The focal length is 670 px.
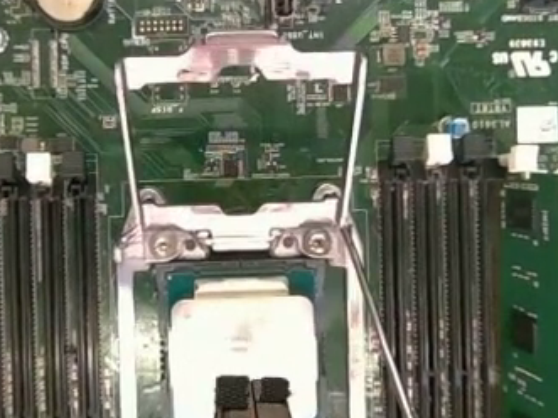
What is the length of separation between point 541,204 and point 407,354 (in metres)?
0.062

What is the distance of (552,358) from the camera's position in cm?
19.0

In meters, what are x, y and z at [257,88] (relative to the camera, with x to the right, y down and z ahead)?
(-0.007, -0.037, 0.206)

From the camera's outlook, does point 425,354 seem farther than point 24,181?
Yes

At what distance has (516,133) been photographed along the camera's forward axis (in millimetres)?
215

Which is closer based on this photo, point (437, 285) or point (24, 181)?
point (24, 181)

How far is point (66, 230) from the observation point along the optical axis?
0.203m

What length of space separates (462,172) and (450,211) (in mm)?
13

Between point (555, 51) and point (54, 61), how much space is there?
15.6 cm

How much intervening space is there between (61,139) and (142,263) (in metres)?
0.046

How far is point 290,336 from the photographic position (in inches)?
8.05

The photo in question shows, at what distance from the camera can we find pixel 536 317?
19.4 cm

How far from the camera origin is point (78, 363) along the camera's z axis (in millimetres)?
205

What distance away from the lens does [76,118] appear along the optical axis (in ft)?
0.660

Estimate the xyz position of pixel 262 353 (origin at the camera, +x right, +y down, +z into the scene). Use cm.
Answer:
(-0.5, 4.2, 20.3)

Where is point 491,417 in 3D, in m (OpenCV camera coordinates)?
(0.064, 0.063, 0.217)

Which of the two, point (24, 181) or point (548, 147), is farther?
point (548, 147)

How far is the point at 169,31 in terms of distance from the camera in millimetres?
201

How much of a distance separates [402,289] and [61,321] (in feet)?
0.343

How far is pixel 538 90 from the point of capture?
0.702 ft

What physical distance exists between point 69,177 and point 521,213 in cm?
12.8
